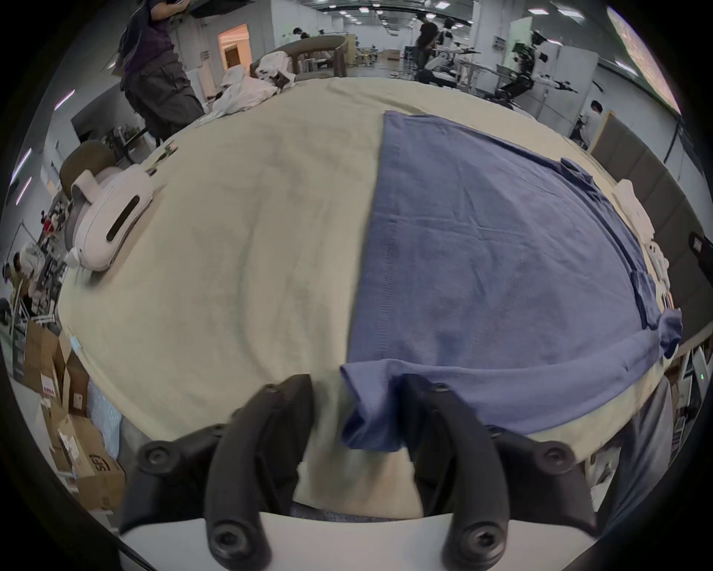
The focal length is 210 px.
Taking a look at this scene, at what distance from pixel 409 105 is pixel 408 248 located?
383 mm

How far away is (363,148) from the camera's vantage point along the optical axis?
0.714 ft

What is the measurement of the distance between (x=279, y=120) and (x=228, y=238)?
0.998 ft

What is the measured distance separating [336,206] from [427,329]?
12.6cm

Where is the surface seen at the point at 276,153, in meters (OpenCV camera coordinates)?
(-0.103, -0.169, 0.221)

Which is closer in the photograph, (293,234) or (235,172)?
(293,234)

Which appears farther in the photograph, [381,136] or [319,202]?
[381,136]

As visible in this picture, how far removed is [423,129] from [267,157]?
233mm

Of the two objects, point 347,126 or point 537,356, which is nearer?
point 537,356

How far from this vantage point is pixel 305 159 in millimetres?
207

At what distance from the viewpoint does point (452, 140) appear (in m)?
0.242

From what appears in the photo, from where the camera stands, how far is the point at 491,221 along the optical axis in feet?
0.629

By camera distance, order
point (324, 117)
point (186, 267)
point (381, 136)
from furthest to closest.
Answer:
point (324, 117), point (381, 136), point (186, 267)

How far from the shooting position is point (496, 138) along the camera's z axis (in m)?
0.266

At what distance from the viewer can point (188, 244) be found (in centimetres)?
15.4

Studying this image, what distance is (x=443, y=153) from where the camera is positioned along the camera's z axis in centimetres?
22.0

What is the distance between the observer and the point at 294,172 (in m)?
0.195

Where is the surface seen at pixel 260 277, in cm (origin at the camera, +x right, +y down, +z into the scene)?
(-6.9, -0.6, 14.0)

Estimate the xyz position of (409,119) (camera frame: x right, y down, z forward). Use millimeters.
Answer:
(89, -281, 277)

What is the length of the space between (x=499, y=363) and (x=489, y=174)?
0.216 meters

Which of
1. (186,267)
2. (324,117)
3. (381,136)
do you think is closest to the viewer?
(186,267)

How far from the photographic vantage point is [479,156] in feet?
0.728

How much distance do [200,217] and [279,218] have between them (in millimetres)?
96
